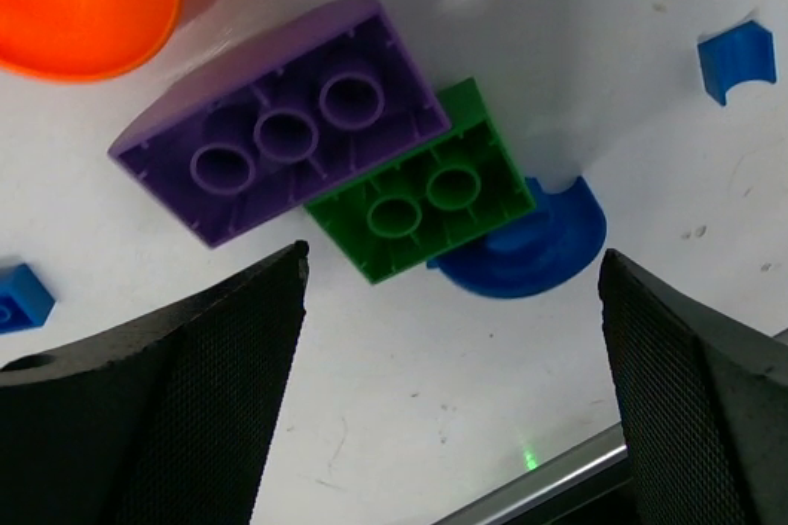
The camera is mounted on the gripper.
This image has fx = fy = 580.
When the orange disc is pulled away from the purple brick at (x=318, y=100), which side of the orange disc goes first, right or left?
left

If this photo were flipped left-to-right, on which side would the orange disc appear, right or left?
right

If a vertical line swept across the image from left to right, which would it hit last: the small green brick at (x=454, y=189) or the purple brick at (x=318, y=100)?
the small green brick

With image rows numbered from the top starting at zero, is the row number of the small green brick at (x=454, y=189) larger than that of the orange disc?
yes

